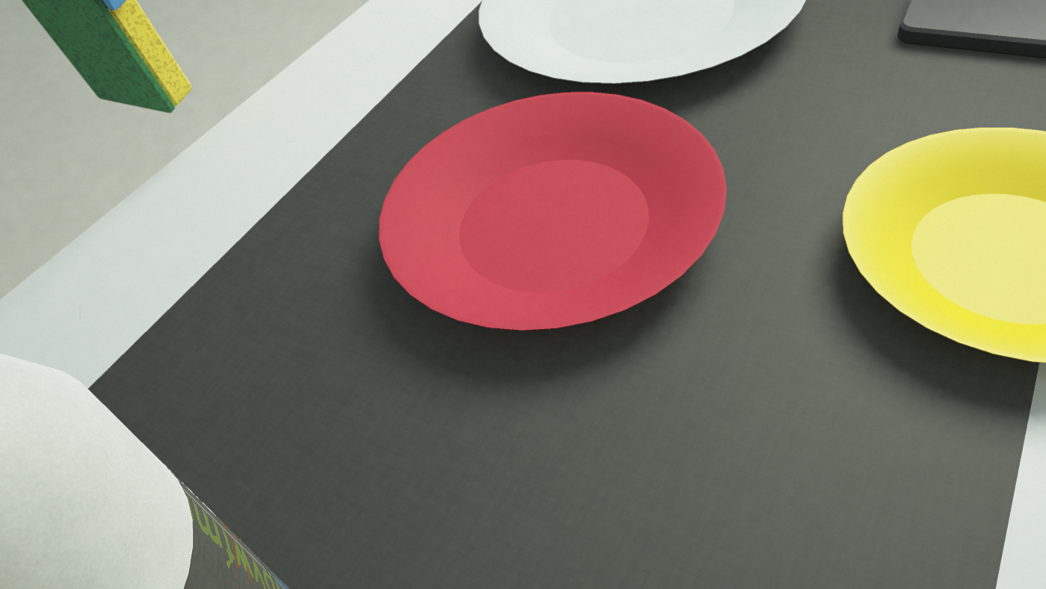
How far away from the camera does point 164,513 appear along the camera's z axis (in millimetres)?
170

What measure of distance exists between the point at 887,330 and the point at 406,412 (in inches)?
9.07

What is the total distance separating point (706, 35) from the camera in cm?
54.5

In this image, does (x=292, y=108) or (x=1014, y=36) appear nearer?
(x=1014, y=36)

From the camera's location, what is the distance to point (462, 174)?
47.7cm

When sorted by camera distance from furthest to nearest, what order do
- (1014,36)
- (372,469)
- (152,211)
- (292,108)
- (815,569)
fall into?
(292,108) → (152,211) → (1014,36) → (372,469) → (815,569)

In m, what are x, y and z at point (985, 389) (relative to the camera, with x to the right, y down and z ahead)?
(0.198, 0.041, 0.335)

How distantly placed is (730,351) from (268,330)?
0.25 metres

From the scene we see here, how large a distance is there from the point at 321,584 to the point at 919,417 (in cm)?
26.2

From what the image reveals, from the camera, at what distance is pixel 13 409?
143mm

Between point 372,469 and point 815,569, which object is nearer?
point 815,569

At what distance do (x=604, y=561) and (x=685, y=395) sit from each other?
0.09m

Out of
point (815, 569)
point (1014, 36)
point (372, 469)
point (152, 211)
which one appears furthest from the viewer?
point (152, 211)

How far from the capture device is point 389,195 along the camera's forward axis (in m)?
0.45

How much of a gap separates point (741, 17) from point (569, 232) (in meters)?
0.23

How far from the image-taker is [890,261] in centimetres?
37.6

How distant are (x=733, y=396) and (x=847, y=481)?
0.195 feet

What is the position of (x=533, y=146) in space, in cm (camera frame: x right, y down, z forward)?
(0.7, -9.2, 48.7)

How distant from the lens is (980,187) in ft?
1.33

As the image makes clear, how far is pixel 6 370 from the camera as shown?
0.15 metres

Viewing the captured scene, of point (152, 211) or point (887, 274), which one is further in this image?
point (152, 211)

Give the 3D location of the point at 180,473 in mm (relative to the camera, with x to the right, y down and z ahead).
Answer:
(-165, 86, 378)

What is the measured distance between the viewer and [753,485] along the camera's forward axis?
1.064ft
